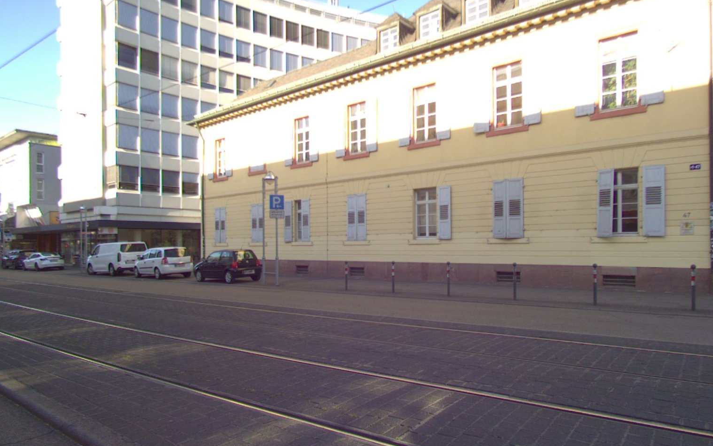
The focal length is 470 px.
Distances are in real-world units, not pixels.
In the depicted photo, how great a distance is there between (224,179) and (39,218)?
36.3 meters

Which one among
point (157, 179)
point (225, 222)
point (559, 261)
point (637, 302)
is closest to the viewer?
point (637, 302)

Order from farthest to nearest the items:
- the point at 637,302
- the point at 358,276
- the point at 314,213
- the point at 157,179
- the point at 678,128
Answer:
1. the point at 157,179
2. the point at 314,213
3. the point at 358,276
4. the point at 678,128
5. the point at 637,302

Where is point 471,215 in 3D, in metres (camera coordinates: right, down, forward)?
(4.28, -0.28, 17.40)

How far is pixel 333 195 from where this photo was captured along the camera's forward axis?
72.1 feet

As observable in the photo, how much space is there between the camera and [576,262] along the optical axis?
15.0m

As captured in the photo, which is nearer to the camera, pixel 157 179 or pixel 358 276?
pixel 358 276

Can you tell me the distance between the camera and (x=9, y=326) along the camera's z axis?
29.3ft

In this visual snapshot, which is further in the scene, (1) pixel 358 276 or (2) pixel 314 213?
(2) pixel 314 213

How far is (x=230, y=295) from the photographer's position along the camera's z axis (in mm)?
15965

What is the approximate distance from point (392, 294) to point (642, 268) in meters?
7.47

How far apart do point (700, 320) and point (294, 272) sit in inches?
689

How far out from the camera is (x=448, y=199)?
1799cm

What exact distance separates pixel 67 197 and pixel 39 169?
1222 cm

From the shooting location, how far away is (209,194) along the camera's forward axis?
28.6 m

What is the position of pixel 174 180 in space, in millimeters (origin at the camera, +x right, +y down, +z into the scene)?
(-15814, -3597, 41204)

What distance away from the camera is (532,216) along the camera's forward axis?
15965 millimetres

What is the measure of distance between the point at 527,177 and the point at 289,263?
494 inches

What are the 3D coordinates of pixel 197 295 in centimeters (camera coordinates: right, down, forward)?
(-547, 242, 1617)

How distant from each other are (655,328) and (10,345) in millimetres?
10484

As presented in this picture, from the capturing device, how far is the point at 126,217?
38.2 meters

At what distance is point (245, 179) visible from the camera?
86.4 feet
